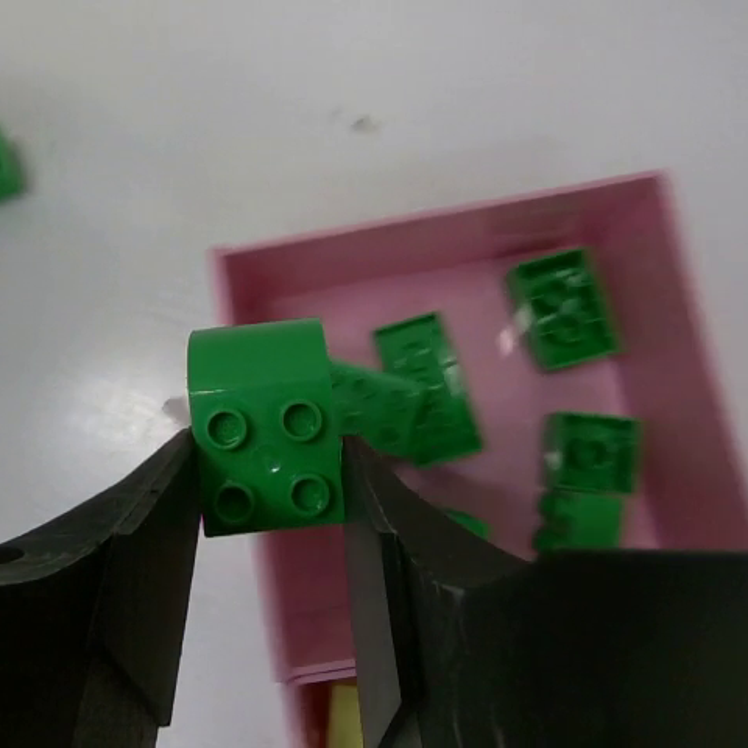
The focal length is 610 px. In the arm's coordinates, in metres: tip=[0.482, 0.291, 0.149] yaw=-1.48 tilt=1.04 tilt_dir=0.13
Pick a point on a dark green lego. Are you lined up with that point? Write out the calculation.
Dark green lego: pixel (267, 432)
Where the gripper would land if it went straight down: (271, 448)
Offset right in the picture: about 0.001 m
Offset up in the picture: about 0.003 m
Picture right, in the arm's axes = (cos(yaw), sin(yaw)) = (cos(-1.48), sin(-1.48)) = (0.091, -0.996)
Picture up, in the arm's axes = (-sin(yaw), cos(yaw)) = (0.996, 0.091)
Move = offset right * picture right + offset up * picture up = 0.001 * (0.091, -0.996) + 0.003 * (0.996, 0.091) = (0.003, -0.001) m
New position = tip + move = (0.482, 0.291) + (0.003, -0.001) = (0.485, 0.290) m
Distance to move = sqrt(0.003^2 + (-0.001)^2) = 0.003 m
Lined up (within 0.02 m)? 0.003 < 0.02, so yes
